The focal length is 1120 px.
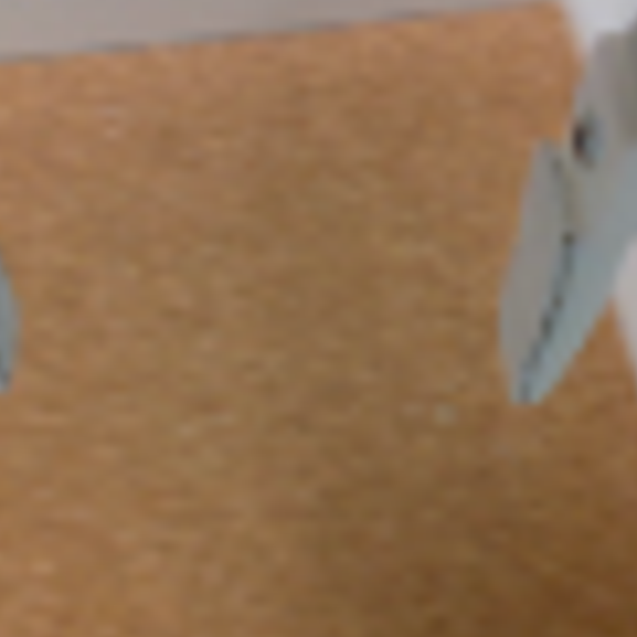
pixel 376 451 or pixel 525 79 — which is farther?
pixel 525 79

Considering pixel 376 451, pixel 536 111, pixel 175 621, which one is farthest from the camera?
pixel 536 111

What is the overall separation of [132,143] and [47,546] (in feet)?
0.597

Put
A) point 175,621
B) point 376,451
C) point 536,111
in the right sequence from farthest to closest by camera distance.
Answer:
point 536,111, point 376,451, point 175,621

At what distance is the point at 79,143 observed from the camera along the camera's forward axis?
486 millimetres

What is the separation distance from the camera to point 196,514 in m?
0.408

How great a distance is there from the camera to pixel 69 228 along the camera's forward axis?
1.525 feet

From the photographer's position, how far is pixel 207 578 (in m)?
0.397

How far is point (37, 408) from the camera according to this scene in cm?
42.5

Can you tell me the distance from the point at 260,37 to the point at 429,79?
0.080 m

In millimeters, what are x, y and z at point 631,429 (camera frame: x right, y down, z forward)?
(120, 43, 433)

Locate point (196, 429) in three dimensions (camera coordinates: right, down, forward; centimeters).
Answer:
(-4.7, 4.3, 42.5)

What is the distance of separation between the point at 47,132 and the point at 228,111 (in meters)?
0.079

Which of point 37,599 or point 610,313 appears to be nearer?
point 37,599

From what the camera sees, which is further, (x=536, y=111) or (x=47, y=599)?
(x=536, y=111)

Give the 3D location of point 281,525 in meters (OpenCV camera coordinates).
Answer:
(-0.014, 0.076, 0.408)

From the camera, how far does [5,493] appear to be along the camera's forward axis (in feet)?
1.341

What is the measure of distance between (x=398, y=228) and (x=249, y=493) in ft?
0.440

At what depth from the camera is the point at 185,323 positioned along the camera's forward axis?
17.58 inches

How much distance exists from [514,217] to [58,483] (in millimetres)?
219

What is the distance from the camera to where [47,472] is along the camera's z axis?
0.413 meters

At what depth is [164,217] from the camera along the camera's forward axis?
470 mm

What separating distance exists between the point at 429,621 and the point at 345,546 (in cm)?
4.0
